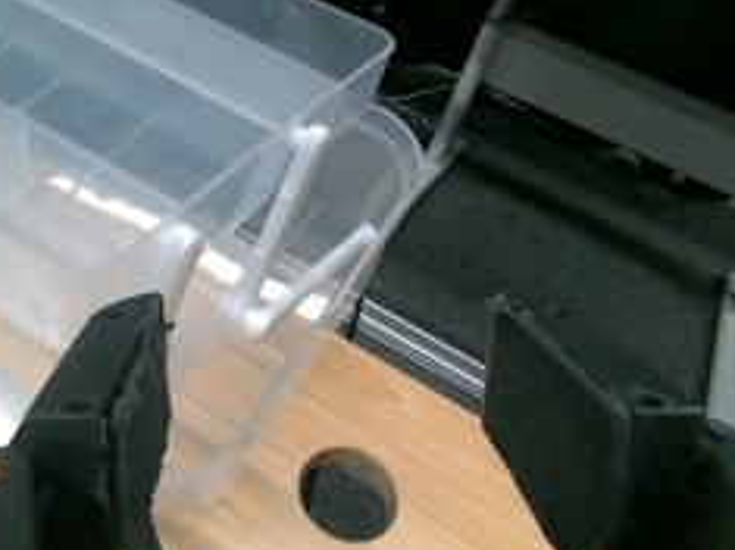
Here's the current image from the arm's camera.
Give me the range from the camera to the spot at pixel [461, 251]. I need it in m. 1.517
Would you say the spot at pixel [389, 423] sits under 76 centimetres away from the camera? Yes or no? yes
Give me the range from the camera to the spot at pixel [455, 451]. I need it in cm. 36.5
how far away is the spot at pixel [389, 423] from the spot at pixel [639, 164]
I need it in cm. 171.2
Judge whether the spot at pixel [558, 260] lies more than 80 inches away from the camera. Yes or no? no
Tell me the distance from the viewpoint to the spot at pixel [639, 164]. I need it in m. 1.890
